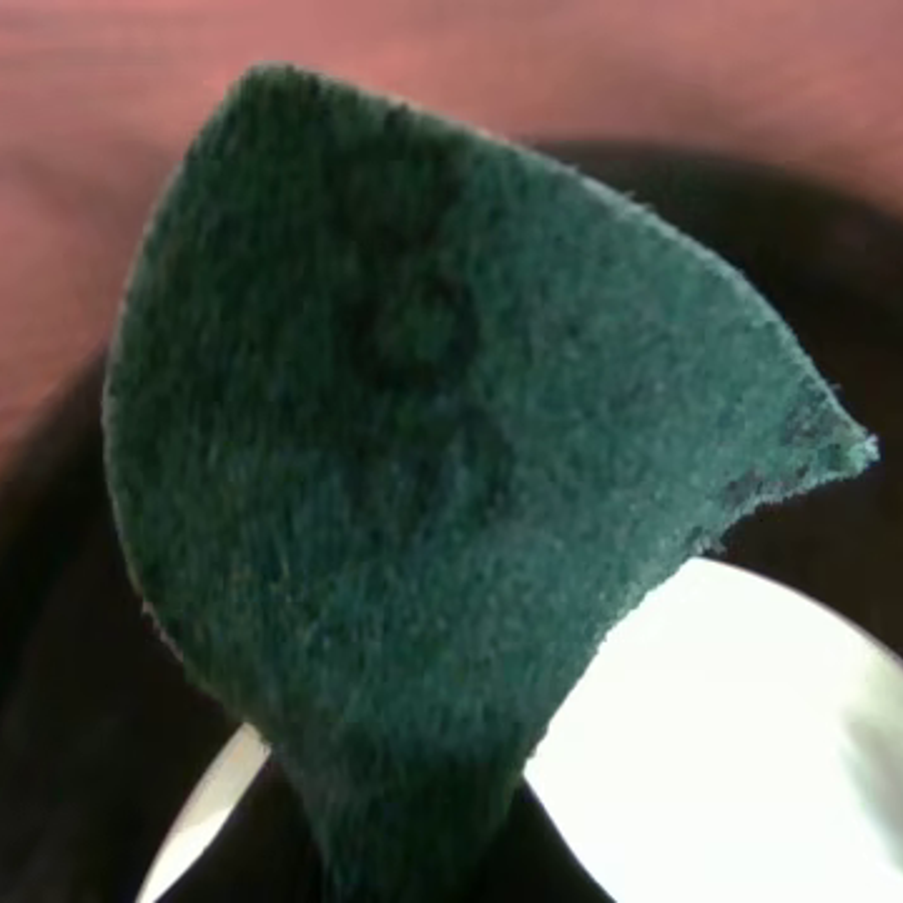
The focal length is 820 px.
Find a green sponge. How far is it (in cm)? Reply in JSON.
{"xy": [465, 397], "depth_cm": 6.4}
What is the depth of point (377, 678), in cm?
6.5
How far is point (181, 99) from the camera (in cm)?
23.0
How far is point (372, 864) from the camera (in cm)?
6.5
